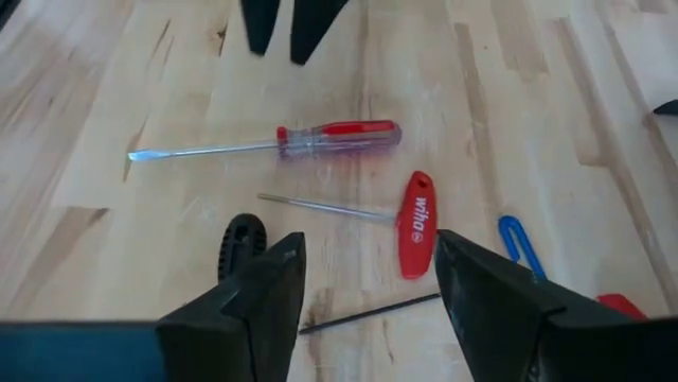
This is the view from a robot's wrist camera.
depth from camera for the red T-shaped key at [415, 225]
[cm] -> 22.9 centimetres
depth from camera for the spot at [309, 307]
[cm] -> 21.6 centimetres
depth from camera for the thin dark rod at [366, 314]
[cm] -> 21.7 centimetres
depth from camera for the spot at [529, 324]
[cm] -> 6.3 centimetres
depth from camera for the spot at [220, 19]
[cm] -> 32.0 centimetres
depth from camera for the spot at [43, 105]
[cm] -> 26.3 centimetres
